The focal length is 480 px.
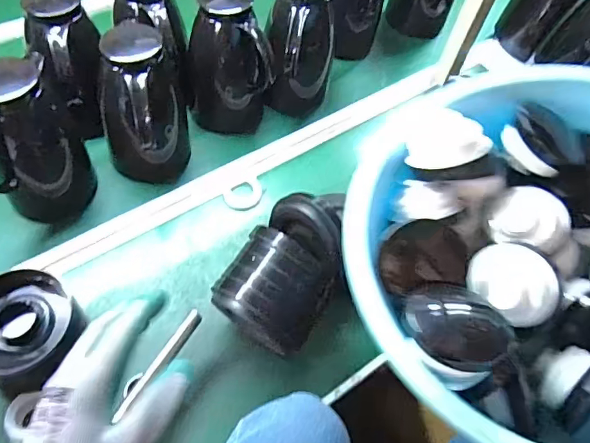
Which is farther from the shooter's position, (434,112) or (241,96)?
(241,96)

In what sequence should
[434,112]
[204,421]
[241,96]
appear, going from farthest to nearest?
[241,96] → [204,421] → [434,112]

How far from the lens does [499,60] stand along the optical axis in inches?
38.69

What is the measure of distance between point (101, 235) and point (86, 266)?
0.057 meters

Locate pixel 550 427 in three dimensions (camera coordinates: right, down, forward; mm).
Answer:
(222, 180, 445)

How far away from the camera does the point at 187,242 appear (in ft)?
2.261

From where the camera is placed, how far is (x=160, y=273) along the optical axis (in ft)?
2.130

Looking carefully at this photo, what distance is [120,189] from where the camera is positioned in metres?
0.742

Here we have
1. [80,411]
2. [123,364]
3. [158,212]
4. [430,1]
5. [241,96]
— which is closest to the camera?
[80,411]

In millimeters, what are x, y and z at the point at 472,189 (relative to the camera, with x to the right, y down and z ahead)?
(179, -33, 500)

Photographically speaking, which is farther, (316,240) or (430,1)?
(430,1)

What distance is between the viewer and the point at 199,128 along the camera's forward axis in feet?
2.633

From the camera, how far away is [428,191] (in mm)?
475

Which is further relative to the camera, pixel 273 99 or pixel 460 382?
pixel 273 99

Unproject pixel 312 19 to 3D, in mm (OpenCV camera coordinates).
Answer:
(26, -311, 726)

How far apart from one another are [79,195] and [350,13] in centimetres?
58.1

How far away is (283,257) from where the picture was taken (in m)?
0.552

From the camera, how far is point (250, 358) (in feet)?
1.987

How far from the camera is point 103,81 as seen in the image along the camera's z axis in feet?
2.044

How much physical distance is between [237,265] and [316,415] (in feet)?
0.634

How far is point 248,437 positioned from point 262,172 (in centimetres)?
40.4

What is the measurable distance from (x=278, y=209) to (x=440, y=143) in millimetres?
223
